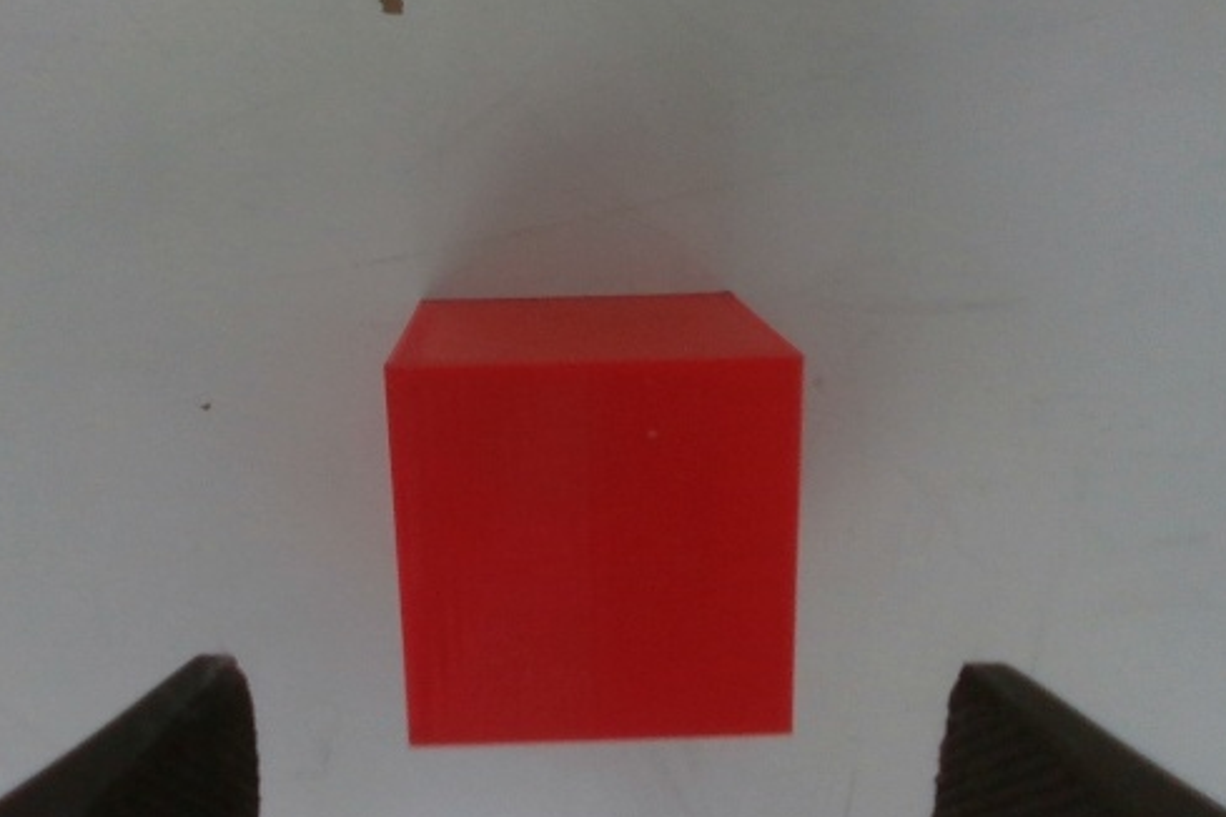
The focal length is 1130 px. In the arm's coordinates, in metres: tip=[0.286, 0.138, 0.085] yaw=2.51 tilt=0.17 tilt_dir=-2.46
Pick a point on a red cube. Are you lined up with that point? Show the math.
Red cube: pixel (595, 414)
Spot straight below the gripper: (579, 699)
Offset right in the image ≈ 0.002 m
Offset up in the image ≈ 0.034 m
Image right, in the arm's axes = (cos(yaw), sin(yaw)) = (cos(2.51), sin(2.51)) = (-0.807, 0.590)
Image up, in the arm's axes = (-sin(yaw), cos(yaw)) = (-0.590, -0.807)
Move = offset right × image right + offset up × image up = 0.002 × (-0.807, 0.590) + 0.034 × (-0.590, -0.807) = (-0.022, -0.026) m
Goal = tip + move = (0.286, 0.138) + (-0.022, -0.026) = (0.264, 0.112) m
Distance to move = √((-0.022)² + (-0.026)²) = 0.034 m
Lined up (within 0.02 m)? 0.034 ≥ 0.02, so no
